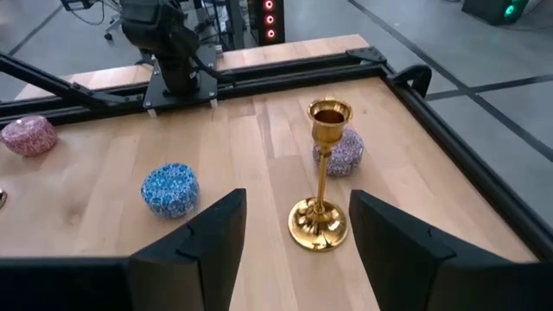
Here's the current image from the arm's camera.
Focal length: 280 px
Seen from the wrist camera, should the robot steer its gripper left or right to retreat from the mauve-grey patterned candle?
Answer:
Left.
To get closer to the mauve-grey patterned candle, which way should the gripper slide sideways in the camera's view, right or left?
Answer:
Right.
